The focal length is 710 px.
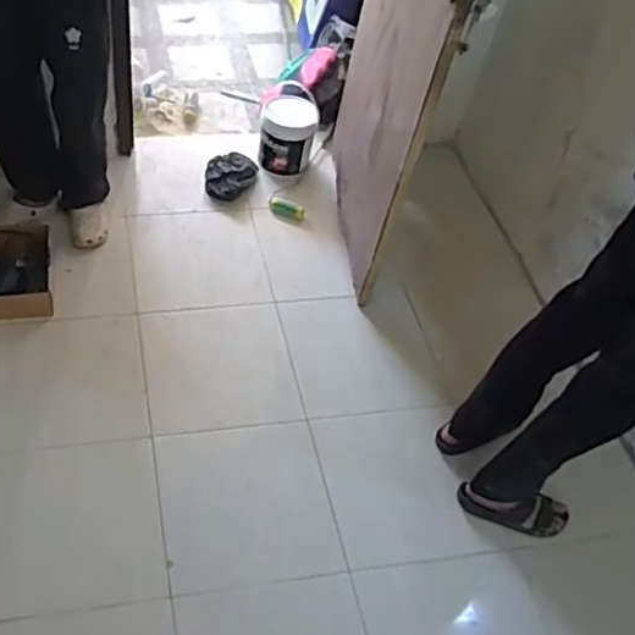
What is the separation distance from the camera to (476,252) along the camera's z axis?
2.018m

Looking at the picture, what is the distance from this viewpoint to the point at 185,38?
2696 millimetres

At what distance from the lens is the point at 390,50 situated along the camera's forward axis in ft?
5.746

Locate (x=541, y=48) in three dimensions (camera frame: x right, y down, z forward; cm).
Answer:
(56.1, -69.4, 197.4)

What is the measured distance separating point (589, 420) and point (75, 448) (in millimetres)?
1093

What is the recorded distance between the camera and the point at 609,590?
1824 millimetres

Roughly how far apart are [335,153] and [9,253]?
1041mm

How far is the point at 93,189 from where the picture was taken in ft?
6.259

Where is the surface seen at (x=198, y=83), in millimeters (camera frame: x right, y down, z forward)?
(-439, -822, 2505)

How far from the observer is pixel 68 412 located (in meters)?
1.644

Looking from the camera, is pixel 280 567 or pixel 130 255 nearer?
pixel 280 567

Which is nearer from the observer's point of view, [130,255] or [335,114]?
[130,255]

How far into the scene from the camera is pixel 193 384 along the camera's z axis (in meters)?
1.746

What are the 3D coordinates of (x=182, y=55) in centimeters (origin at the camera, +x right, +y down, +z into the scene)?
(-51.8, -96.4, 262.0)

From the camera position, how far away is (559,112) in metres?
1.926

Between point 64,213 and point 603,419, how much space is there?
56.93 inches

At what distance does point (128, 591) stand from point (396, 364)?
0.866m

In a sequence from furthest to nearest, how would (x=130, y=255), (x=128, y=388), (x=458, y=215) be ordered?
(x=458, y=215) > (x=130, y=255) > (x=128, y=388)

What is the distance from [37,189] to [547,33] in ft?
4.569

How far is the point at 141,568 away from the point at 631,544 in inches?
45.93

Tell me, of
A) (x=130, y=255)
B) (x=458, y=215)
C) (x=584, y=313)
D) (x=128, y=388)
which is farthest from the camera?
(x=458, y=215)

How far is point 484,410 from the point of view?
1617mm
